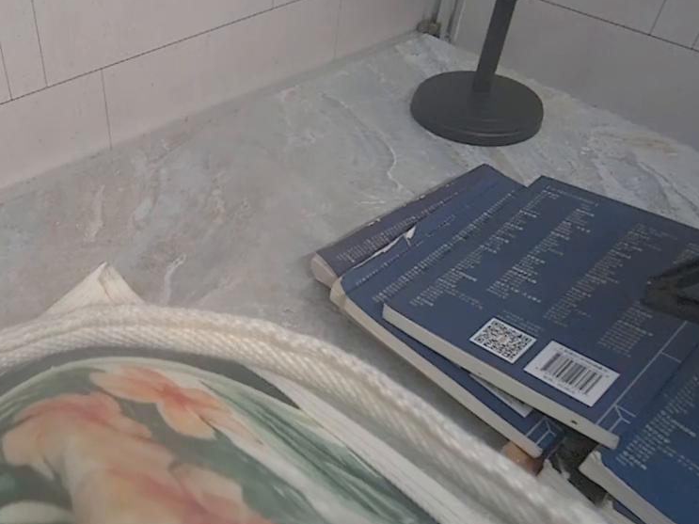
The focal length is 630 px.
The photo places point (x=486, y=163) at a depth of 25 inches.
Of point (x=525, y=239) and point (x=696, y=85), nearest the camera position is point (x=525, y=239).
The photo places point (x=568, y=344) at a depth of 18 inches.
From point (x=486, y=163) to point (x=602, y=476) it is 12 inches.
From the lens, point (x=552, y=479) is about 16 inches away.
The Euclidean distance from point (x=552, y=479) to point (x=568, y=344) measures 3 inches.
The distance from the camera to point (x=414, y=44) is 32 inches.
